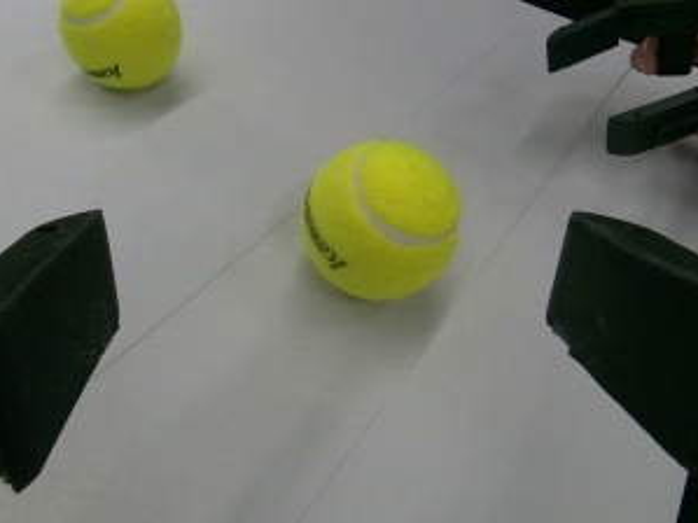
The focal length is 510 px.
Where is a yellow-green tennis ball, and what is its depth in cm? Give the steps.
Location: (120, 33)
Edge pixels: (64, 44), (180, 44)
Apparent span = 180 - 64 = 116 px
True span ≈ 6.2 cm
Distance from the camera = focal length * true span / apparent span = 510 * 6.2 / 116 = 27.3 cm
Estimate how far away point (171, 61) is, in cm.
29.3
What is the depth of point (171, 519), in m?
0.165
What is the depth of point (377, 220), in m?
0.187
